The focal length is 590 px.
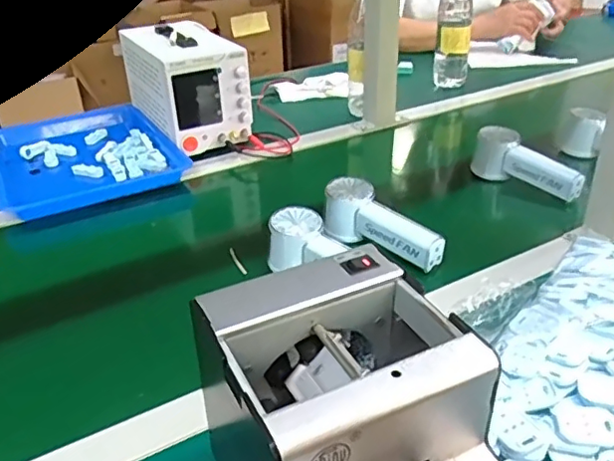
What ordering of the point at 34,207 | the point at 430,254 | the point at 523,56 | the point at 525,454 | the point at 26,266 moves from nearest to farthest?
the point at 525,454 → the point at 430,254 → the point at 34,207 → the point at 26,266 → the point at 523,56

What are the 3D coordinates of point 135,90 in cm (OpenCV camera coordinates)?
(-30.8, -25.2, 106.2)

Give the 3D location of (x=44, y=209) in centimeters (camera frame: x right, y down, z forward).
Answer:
(-35.8, -2.8, 80.3)

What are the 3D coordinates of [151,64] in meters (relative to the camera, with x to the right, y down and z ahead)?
(-0.242, -0.259, 0.920)

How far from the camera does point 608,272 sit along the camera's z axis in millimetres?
536

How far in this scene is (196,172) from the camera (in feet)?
3.047

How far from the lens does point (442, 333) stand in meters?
0.325

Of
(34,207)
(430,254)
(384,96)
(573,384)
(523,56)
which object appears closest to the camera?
(573,384)

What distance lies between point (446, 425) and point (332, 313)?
3.47 inches

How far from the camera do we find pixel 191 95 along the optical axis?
4.114 ft

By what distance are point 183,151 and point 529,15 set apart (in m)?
1.024

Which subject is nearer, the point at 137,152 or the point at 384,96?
the point at 137,152

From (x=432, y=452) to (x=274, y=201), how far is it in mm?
719

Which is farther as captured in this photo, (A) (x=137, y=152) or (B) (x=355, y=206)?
(A) (x=137, y=152)

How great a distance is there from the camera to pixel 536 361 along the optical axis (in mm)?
472

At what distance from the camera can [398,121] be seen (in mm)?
1075

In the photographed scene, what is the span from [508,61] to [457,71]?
1.197 ft

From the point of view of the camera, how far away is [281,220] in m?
0.623

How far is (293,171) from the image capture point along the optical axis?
39.27 inches

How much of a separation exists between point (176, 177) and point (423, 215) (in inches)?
25.71

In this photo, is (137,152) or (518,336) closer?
(518,336)

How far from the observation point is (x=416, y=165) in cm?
134.3

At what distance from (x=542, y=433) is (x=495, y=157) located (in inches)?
18.88
